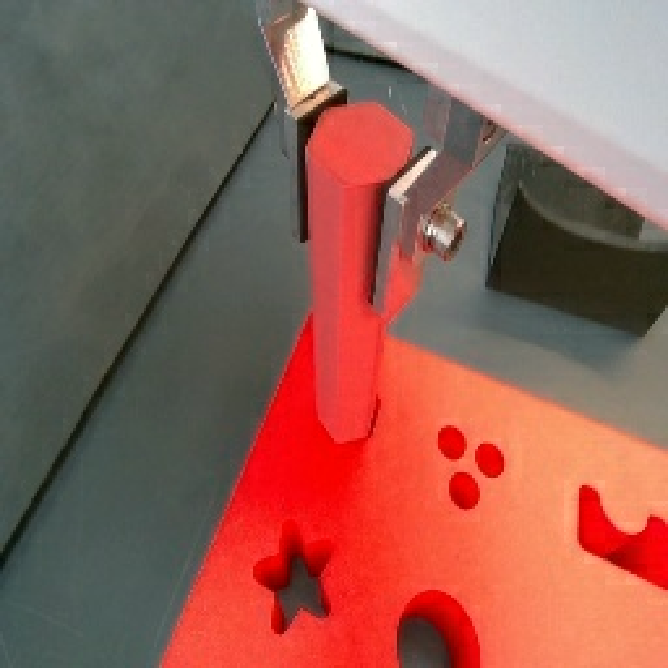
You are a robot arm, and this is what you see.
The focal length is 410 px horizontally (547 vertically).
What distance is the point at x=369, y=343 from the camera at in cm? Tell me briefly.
About 15.4 cm.

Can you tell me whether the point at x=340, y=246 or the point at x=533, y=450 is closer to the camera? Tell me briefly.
Going with the point at x=340, y=246.

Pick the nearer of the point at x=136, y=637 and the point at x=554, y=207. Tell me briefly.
The point at x=136, y=637.

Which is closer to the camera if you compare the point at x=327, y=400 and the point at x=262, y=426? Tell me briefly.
The point at x=327, y=400.

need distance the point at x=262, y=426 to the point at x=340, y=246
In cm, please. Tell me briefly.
Just about 11.7 cm.

